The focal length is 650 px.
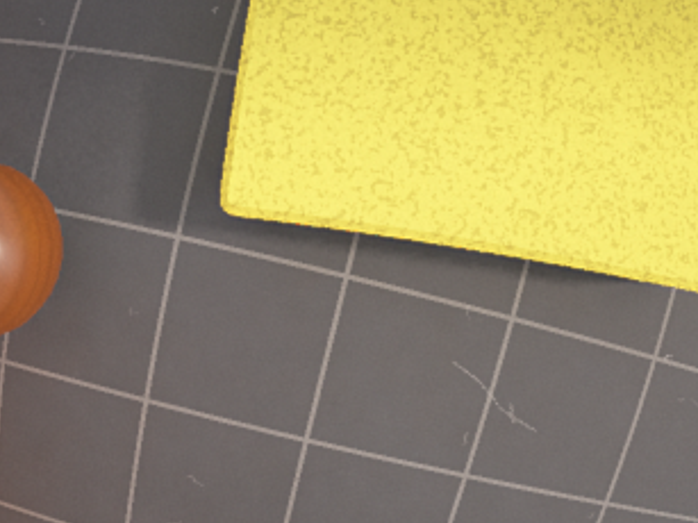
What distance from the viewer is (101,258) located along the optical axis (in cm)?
16.0

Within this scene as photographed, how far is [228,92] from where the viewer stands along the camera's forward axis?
0.16m

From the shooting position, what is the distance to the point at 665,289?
16.3 centimetres

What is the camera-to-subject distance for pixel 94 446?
0.16 metres

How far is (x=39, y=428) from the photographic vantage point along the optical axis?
0.531ft

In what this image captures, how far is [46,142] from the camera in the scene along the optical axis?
15.9 cm

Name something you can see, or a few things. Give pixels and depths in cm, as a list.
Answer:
- sponge [480, 94]: 13.3 cm

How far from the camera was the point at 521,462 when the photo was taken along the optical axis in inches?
6.47

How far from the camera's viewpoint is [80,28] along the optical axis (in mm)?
157
